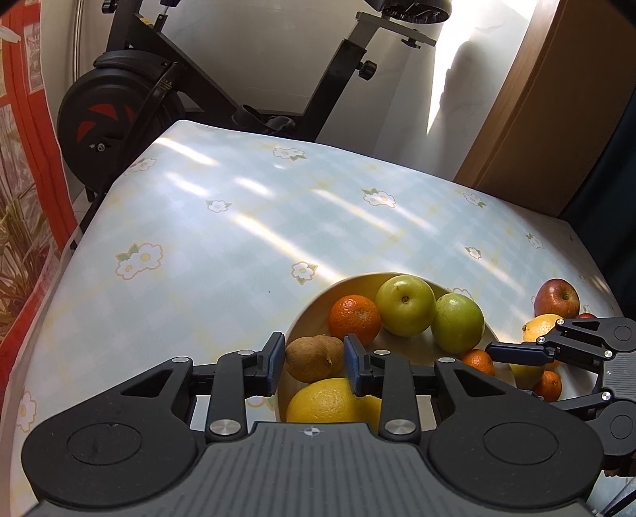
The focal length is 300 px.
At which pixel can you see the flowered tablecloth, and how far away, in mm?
(239, 223), 274 mm

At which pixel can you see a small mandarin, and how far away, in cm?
(549, 385), 19.2 cm

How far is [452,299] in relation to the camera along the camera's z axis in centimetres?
21.0

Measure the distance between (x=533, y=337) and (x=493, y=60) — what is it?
0.528 meters

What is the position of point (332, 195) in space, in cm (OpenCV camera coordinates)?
(2.3, -8.5, 33.6)

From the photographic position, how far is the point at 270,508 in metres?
0.038

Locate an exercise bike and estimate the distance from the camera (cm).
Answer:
[167,100], 59.0 cm

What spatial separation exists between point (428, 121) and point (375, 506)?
0.818 metres

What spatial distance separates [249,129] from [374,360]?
52.4cm

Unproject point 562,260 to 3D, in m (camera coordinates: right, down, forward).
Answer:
(0.452, -0.016, 0.394)

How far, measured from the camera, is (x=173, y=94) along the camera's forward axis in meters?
0.594

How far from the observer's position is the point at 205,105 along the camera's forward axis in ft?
2.086

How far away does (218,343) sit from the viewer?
195 millimetres

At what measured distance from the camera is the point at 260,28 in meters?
0.684

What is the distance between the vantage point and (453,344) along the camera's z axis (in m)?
0.203

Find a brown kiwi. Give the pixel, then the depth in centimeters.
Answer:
(308, 359), 14.8 centimeters

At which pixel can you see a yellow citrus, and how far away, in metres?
[539, 326], 0.226 metres

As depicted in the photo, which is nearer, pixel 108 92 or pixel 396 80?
pixel 108 92

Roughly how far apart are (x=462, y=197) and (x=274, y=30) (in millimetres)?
771

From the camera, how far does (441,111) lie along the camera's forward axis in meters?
0.610

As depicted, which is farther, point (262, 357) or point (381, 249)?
point (381, 249)

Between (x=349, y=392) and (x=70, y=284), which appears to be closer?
(x=349, y=392)
